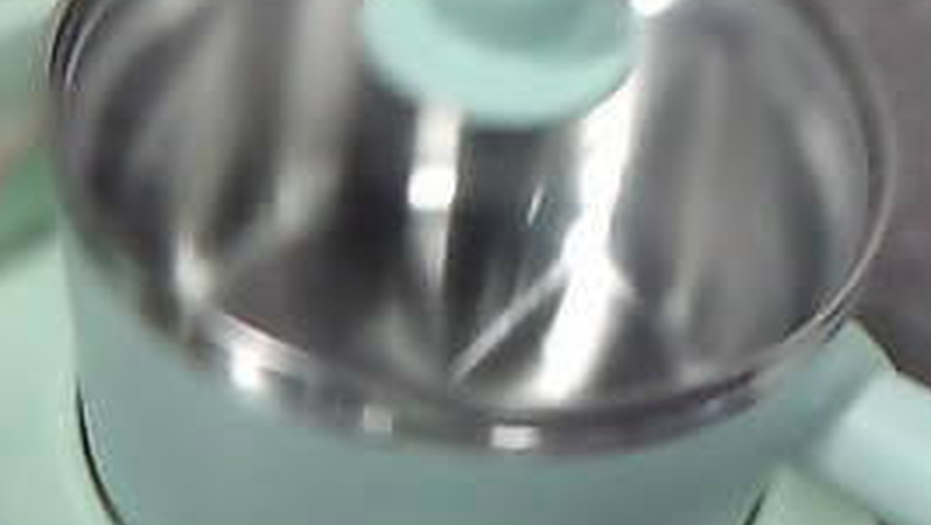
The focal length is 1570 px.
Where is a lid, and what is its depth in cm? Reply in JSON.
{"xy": [376, 218], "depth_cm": 34.5}
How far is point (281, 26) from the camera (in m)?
0.342
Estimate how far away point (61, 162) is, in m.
0.268
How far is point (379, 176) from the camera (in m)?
0.344
